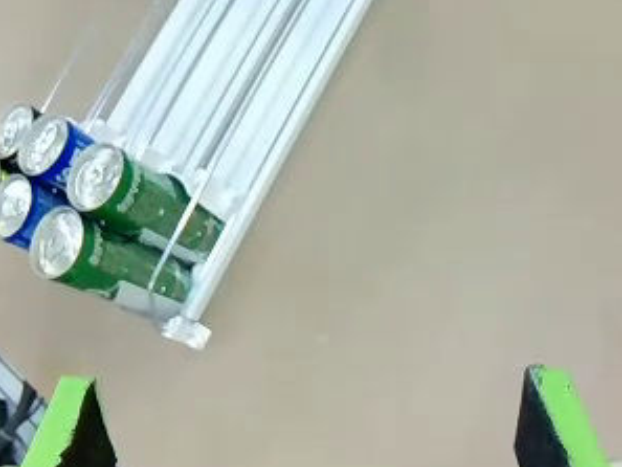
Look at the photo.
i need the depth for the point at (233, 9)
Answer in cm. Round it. 70
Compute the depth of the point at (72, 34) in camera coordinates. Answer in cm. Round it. 82
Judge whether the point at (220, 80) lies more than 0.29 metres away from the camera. yes
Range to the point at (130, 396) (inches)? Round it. 25
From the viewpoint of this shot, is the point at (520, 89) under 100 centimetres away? yes
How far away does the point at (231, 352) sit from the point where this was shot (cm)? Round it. 59
